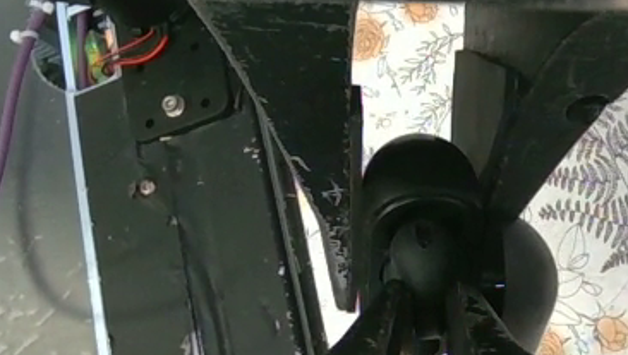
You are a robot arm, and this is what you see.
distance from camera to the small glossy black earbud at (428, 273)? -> 13.9 centimeters
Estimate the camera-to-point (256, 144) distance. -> 47.0 centimeters
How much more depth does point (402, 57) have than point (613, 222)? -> 7.0 centimeters
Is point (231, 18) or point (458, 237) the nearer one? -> point (231, 18)
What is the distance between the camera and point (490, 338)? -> 10.4 centimeters
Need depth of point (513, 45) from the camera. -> 13.2 centimeters
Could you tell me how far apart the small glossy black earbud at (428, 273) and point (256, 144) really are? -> 33.9 centimeters
